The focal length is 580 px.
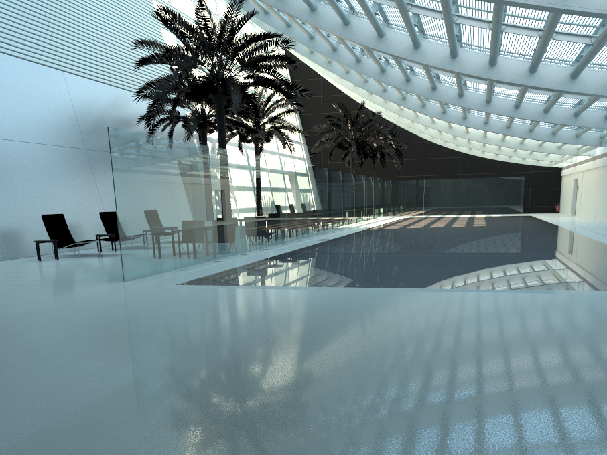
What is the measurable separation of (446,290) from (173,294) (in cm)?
417

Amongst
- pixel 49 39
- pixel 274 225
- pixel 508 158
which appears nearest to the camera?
pixel 274 225

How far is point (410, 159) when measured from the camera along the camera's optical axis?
1824 inches

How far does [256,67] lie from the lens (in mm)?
15894

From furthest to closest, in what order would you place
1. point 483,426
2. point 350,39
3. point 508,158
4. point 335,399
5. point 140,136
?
point 508,158, point 350,39, point 140,136, point 335,399, point 483,426

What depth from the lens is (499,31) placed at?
1222 cm

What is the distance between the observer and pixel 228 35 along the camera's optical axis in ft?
55.6

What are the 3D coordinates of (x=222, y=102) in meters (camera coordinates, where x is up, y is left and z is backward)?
(3.47, 2.31, -17.75)

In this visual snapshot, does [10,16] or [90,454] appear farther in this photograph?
[10,16]

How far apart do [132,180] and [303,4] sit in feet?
25.6

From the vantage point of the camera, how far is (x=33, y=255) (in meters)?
16.9

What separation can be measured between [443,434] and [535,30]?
10.8 meters

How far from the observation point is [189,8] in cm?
3257

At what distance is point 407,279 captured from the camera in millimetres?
10292

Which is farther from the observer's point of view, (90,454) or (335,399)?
(335,399)

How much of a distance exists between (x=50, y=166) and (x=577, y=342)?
17.1 meters

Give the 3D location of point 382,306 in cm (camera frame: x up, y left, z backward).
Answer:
(-101, -102, -743)

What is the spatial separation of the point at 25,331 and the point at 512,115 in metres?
18.2

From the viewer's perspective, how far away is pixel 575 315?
21.4ft

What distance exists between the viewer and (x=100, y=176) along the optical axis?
21031 mm

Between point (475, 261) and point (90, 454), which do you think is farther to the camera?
point (475, 261)

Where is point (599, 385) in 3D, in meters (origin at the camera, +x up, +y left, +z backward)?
(-1.12, -2.14, -4.04)

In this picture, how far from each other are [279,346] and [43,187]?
48.8ft
